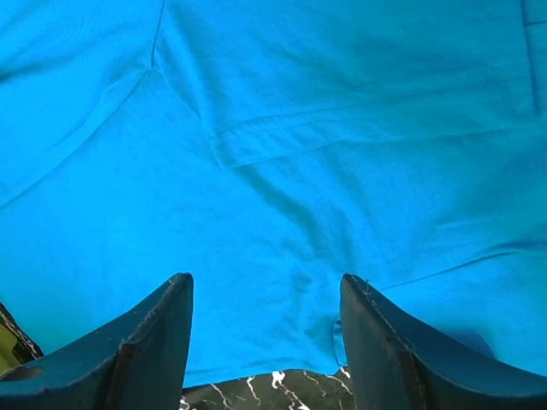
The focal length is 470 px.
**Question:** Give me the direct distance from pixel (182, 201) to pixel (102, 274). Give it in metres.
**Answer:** ~0.142 metres

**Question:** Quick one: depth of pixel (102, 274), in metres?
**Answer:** ~0.412 metres

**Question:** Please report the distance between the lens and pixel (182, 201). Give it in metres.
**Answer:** ~0.321 metres

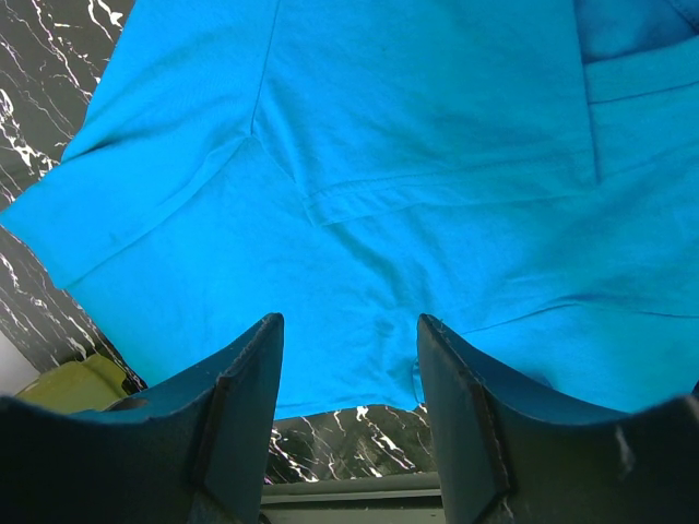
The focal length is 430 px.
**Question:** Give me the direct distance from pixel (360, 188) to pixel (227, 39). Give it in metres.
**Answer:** ~0.116 metres

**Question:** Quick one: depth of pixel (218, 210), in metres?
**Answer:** ~0.328 metres

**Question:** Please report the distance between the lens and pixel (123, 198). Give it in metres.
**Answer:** ~0.372 metres

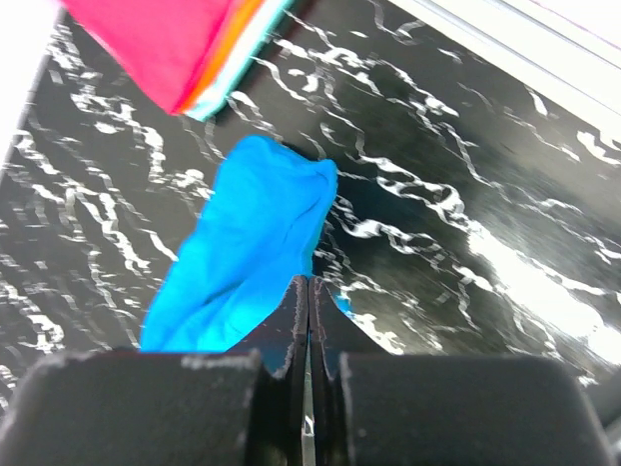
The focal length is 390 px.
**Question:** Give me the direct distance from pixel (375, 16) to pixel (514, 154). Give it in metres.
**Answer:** ~0.175 metres

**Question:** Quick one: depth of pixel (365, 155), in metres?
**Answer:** ~0.370 metres

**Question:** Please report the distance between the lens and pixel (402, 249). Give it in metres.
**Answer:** ~0.366 metres

